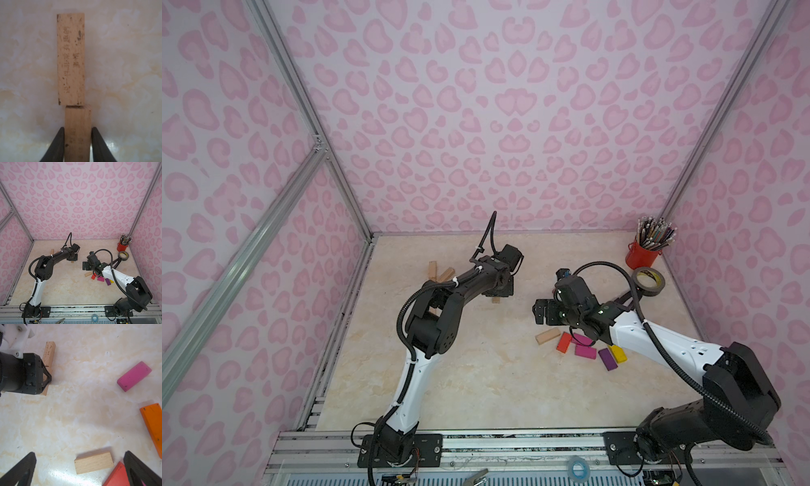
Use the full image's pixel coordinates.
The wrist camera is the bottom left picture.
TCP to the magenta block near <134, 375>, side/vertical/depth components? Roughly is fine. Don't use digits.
eleven centimetres right, five centimetres up and thirteen centimetres forward
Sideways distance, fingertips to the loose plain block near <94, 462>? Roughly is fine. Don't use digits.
three centimetres right
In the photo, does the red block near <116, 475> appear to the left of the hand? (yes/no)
no
